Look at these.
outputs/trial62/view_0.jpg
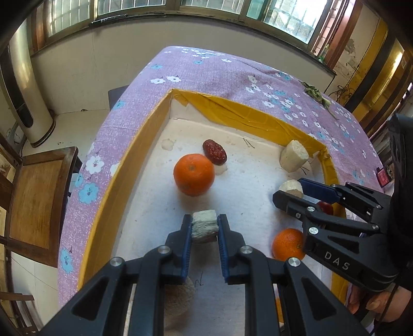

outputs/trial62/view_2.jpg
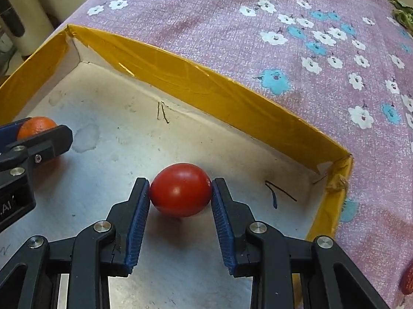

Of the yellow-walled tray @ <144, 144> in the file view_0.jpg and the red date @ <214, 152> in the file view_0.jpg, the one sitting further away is the red date.
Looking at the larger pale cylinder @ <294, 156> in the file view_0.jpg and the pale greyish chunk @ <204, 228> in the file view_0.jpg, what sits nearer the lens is the pale greyish chunk.
